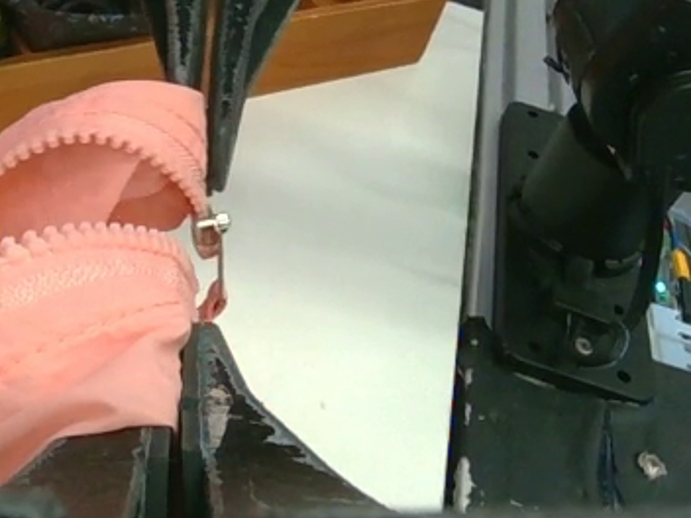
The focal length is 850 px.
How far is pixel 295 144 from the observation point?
45.0 cm

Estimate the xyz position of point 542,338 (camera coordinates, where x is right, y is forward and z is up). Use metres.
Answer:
(0.083, 0.393, -0.034)

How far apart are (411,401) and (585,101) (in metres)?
0.141

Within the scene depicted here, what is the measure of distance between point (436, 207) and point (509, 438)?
13.4 cm

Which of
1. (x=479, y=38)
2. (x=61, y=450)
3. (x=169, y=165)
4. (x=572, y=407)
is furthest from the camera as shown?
(x=479, y=38)

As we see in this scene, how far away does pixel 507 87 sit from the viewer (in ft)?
1.797

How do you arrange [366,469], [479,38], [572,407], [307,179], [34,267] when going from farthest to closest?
[479,38] > [307,179] > [572,407] > [366,469] > [34,267]

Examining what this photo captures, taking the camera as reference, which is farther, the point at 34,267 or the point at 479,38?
the point at 479,38

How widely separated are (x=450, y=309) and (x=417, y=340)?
0.093ft

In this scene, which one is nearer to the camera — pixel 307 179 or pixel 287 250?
pixel 287 250

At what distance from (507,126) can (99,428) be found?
1.421 ft

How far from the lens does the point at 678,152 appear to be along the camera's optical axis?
0.361 meters

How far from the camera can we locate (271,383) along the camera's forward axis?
34.2cm

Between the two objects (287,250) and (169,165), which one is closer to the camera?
(169,165)

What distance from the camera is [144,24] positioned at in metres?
0.384

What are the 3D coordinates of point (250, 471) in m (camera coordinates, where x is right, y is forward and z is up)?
(-0.010, 0.083, -0.021)

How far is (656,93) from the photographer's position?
0.345m

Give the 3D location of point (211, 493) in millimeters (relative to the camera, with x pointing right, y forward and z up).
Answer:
(-12, 76, -21)

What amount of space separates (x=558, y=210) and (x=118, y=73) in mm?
215

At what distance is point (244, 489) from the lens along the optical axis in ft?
0.253

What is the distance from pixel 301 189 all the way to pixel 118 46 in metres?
0.114

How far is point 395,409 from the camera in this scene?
354 mm

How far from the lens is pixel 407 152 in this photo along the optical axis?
0.474m
